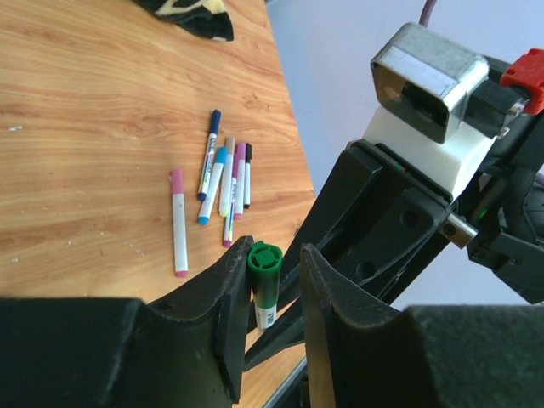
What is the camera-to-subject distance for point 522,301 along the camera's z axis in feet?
1.969

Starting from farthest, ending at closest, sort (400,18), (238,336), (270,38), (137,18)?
(270,38)
(400,18)
(137,18)
(238,336)

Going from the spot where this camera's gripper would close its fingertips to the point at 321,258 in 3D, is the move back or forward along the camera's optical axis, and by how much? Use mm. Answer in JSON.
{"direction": "back", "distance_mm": 29}

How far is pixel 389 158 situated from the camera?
17.2 centimetres

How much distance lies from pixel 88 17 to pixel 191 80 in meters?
0.140

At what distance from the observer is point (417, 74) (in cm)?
13.1

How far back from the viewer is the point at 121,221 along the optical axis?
1.041 feet

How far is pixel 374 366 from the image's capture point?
45mm

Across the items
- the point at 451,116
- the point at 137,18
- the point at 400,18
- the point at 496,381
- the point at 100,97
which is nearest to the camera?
the point at 496,381

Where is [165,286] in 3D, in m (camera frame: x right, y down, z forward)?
(-0.115, 0.081, 0.341)

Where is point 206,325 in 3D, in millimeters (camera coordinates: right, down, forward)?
(-13, 21, 59)

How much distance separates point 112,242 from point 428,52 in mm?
290

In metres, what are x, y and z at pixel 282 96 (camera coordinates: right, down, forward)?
(0.011, -0.227, 0.682)

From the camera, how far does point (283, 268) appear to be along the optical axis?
178 mm

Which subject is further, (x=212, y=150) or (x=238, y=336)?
(x=212, y=150)

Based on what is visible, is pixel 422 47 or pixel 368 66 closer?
pixel 422 47

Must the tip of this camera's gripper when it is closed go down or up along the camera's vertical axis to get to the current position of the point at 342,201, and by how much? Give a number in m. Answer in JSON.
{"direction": "up", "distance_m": 0.021}

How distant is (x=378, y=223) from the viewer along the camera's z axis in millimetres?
160

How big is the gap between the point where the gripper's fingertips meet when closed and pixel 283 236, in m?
0.413

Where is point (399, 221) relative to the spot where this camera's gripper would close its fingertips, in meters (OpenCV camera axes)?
(0.058, -0.012, 0.005)

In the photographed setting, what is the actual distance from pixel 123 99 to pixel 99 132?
2.14 inches

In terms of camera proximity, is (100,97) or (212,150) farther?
(212,150)

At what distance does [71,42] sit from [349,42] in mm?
547

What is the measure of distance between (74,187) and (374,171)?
256 mm

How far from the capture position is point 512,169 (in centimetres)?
20.9

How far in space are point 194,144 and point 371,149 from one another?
0.304 m

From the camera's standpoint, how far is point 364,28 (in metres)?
0.673
